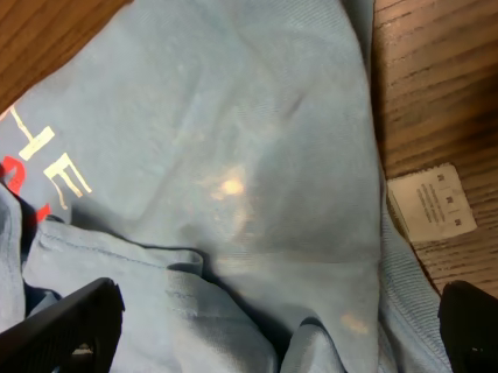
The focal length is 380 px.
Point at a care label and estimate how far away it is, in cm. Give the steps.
Pixel: (432, 205)
Edge pixels: (392, 216), (465, 195)
Apparent size = √((465 − 392)² + (216 − 195)²) = 76 px
True size ≈ 2.6 cm
Depth = focal length × true size / apparent size = 380 × 2.6 / 76 = 13.0 cm
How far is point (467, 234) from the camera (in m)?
0.14
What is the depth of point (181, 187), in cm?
16.3
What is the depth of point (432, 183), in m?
0.13
